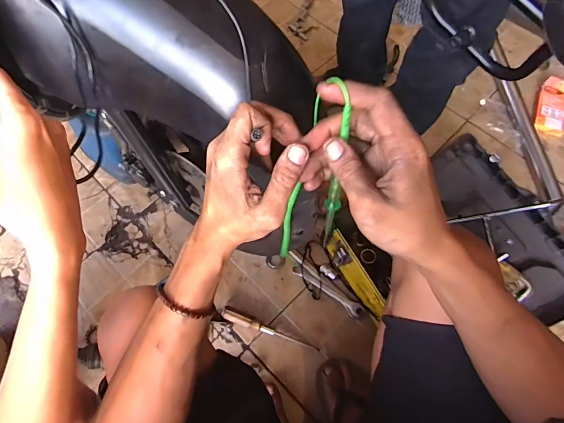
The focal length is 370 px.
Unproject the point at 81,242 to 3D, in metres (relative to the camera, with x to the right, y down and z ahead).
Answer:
(-0.153, 0.024, 0.272)

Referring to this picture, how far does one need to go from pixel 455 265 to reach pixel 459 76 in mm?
531

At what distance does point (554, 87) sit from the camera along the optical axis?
1002mm

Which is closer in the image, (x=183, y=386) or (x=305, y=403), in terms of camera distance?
(x=183, y=386)

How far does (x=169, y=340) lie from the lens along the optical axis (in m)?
0.344

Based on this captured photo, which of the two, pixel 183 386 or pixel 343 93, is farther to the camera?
pixel 183 386

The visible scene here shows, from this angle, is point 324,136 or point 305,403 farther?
point 305,403

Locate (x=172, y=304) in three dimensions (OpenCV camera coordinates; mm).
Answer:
(-106, 89, 348)

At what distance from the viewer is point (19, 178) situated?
23.4 cm

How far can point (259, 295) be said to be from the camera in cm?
80.6

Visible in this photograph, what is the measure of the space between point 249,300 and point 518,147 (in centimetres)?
75.9

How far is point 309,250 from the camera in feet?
2.773

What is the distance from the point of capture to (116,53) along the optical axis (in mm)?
396

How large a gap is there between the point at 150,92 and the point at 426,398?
48.9cm

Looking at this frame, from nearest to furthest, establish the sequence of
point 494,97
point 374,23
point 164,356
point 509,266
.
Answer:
point 164,356, point 509,266, point 374,23, point 494,97

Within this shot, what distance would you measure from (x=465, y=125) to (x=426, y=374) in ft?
2.515

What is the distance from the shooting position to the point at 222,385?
466 millimetres

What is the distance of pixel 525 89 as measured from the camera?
1.023 meters

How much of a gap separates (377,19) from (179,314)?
0.802 metres

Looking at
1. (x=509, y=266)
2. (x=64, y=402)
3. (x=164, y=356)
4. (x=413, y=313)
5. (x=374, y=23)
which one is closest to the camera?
(x=64, y=402)

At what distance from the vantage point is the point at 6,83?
24.5 cm

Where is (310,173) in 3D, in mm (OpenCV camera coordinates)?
(25, -35, 345)

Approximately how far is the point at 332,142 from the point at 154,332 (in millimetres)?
244
